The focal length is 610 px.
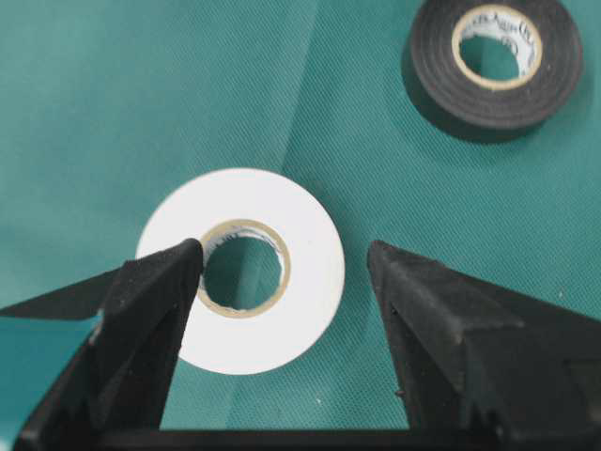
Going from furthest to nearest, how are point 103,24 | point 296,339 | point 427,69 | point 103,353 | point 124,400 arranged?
point 103,24 → point 427,69 → point 296,339 → point 124,400 → point 103,353

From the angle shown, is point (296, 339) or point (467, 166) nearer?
point (296, 339)

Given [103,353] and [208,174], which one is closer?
[103,353]

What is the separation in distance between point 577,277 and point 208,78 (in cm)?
17.2

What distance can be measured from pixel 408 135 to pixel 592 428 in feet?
0.618

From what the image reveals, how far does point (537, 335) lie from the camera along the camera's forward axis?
8.8cm

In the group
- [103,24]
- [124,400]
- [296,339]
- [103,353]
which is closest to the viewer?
[103,353]

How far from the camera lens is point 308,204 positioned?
22.8 centimetres

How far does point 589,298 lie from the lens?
0.792ft

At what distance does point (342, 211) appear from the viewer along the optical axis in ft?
0.811

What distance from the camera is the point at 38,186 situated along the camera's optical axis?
0.809 ft

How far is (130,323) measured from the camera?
0.340 ft

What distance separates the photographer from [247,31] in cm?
26.4

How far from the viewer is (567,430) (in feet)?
0.257

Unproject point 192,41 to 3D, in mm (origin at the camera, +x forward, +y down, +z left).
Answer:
(262, -83, 45)

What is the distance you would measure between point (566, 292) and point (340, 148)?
10.7 centimetres

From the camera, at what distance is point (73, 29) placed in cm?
26.3

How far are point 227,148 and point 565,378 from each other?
0.192m

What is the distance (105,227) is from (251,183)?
2.49 inches

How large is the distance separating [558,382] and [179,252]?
0.085 m

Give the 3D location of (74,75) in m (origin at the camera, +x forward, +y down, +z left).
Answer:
(0.258, -0.067, 0.094)

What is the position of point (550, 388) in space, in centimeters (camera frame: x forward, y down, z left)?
(7.8, 2.0, -3.3)
